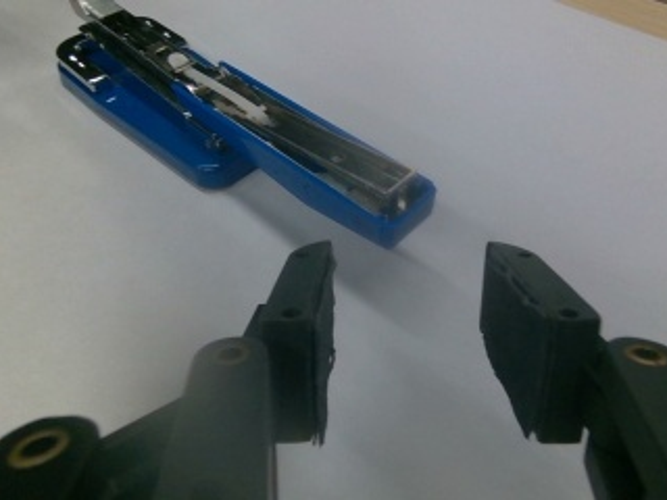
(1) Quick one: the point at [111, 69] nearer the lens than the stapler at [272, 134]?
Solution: No
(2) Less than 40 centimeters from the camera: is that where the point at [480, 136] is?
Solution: Yes
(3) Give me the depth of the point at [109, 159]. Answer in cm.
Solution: About 20.6 centimeters from the camera.
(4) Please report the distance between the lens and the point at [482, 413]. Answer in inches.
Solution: About 5.1 inches from the camera.
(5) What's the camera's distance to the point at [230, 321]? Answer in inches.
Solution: Approximately 6.0 inches.
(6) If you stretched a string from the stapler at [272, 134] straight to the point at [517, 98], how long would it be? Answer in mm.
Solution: Best guess: 135 millimeters.
